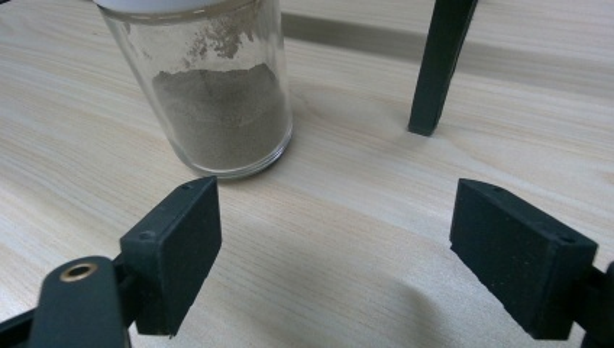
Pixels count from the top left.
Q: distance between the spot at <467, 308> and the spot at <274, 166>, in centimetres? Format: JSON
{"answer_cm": 11.1}
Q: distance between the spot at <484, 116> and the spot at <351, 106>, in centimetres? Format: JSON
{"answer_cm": 8.0}
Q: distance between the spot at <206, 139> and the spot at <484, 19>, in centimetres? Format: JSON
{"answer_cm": 26.5}
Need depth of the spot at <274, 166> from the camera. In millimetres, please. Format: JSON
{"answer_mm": 175}
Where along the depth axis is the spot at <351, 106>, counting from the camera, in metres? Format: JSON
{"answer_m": 0.205}
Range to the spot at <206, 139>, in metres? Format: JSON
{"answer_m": 0.145}
